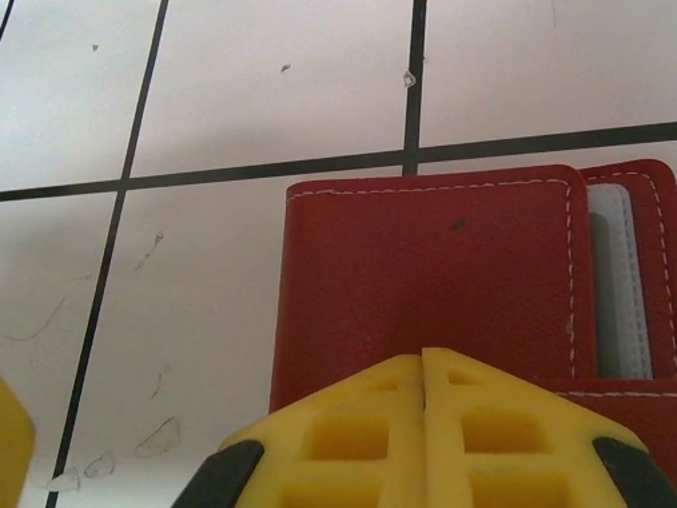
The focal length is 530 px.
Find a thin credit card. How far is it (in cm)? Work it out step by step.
Pixel: (620, 304)
Edges: (606, 184), (625, 377)
Apparent size = √((625 − 606)² + (377 − 184)²) = 194 px
Real size ≈ 3.5 cm
Depth = focal length × real size / apparent size = 530 × 3.5 / 194 = 9.6 cm
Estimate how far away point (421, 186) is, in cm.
10.3
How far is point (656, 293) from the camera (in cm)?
9.2
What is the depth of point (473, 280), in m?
0.097
